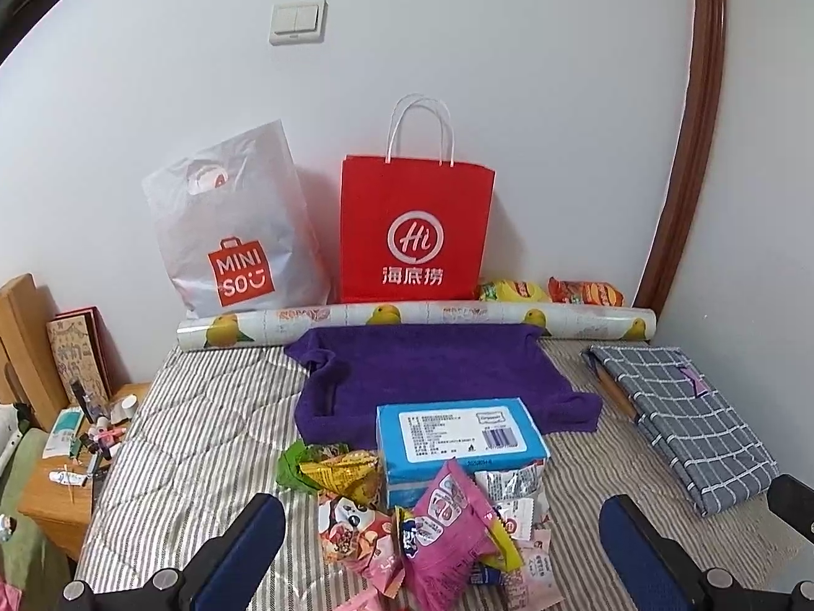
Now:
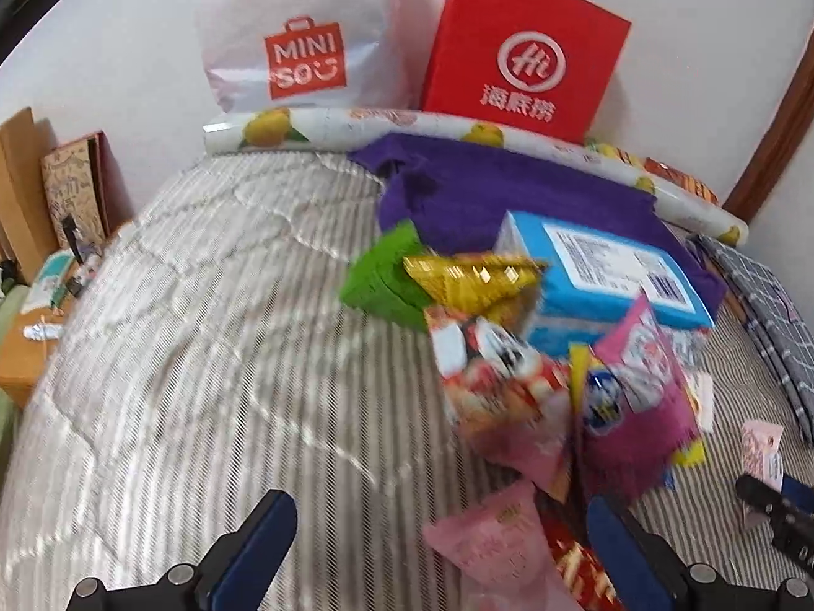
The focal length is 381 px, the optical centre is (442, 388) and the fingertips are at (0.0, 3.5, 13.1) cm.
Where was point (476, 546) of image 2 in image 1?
out of view
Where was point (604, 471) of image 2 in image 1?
[419, 581]
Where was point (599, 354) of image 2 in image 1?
[416, 508]
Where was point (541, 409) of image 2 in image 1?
[378, 547]
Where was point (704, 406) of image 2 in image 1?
[521, 524]
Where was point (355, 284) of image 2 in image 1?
[281, 472]
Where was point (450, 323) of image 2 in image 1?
[326, 501]
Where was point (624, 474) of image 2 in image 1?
[431, 582]
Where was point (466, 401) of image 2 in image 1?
[328, 548]
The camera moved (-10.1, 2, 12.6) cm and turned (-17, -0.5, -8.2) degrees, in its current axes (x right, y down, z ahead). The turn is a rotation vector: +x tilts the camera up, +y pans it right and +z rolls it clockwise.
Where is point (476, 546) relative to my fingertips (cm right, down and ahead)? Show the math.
In image 1: out of view, so can't triangulate
Estimated depth ≈ 14.7 cm
Right of the camera ≈ 1.4 cm
Down from the camera ≈ 6.5 cm
From the fingertips = (right, down, depth) - fingertips = (1.4, 6.5, 14.7) - (0.0, 3.5, 13.1) = (1.4, 3.0, 1.6) cm
Between the fingers? no
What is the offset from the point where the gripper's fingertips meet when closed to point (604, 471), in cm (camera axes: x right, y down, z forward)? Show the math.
In image 1: (419, 581)
Lens distortion: too large to triangulate
Estimated depth ≈ 16.0 cm
Right of the camera ≈ 7.4 cm
Down from the camera ≈ 3.8 cm
From the fingertips = (right, down, depth) - fingertips = (7.4, 3.8, 16.0) - (0.0, 3.5, 13.1) = (7.4, 0.3, 2.9) cm
Between the fingers? no
